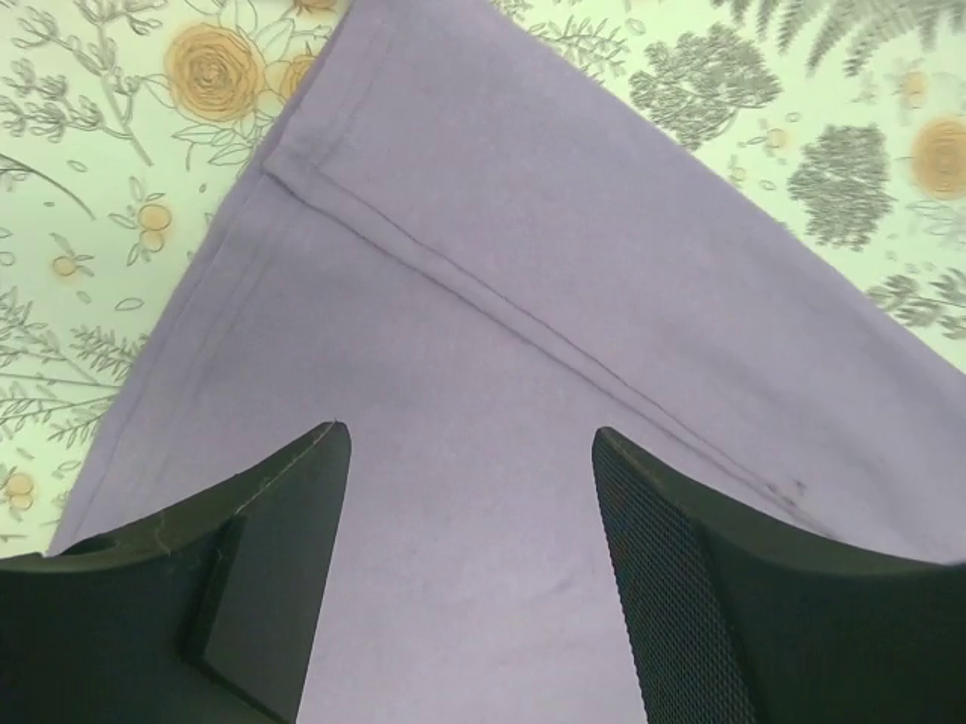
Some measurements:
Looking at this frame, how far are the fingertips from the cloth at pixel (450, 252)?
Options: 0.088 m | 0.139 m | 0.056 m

0.139 m

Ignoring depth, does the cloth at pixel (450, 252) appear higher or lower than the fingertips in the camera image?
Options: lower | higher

higher

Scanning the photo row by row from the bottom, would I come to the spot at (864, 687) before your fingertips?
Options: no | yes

yes

